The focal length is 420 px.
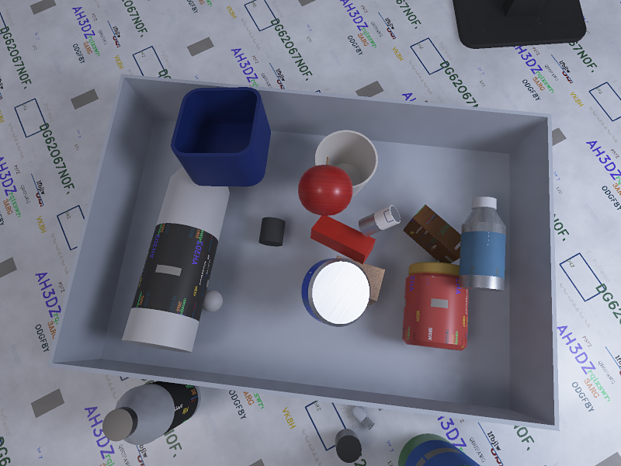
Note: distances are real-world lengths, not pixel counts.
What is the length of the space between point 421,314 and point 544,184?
0.785 feet

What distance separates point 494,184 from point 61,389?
723 mm

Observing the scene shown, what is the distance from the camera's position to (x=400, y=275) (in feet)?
2.11

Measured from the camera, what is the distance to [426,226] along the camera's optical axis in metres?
0.59

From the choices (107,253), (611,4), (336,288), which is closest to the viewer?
(336,288)

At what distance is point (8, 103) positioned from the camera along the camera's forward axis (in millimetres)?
730

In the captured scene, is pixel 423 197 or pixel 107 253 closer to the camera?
pixel 107 253

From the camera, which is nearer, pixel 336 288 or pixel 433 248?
pixel 336 288

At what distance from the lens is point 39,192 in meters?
0.69

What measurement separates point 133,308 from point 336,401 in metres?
0.28

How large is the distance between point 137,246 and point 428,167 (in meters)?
0.48

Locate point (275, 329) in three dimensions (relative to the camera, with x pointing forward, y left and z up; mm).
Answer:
(627, 51, -143)

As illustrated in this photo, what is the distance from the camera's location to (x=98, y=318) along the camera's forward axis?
0.60 metres

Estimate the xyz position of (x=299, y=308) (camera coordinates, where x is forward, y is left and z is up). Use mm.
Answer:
(634, 17, -113)

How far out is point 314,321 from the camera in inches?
24.77

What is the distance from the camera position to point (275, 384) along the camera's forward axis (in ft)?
1.82

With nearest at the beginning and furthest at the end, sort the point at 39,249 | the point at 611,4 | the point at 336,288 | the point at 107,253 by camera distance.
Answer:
1. the point at 336,288
2. the point at 107,253
3. the point at 39,249
4. the point at 611,4

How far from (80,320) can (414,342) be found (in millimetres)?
438

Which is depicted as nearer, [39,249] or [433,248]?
[433,248]

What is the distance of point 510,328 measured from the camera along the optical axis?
620 millimetres

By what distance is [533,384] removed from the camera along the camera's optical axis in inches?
21.15

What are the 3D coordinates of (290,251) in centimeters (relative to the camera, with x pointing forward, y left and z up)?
(65.6, 3.1, -2.8)

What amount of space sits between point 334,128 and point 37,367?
22.47 inches
